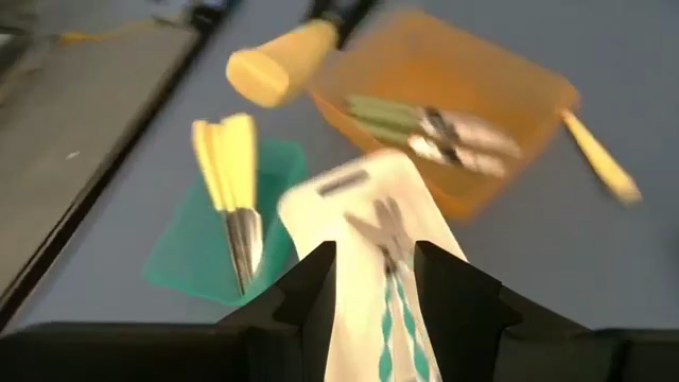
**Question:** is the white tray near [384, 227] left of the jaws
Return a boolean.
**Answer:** false

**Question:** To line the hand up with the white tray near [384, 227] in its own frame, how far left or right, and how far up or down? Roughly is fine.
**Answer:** 3cm right, 9cm down

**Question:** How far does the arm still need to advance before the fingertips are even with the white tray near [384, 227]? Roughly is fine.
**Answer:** 21cm

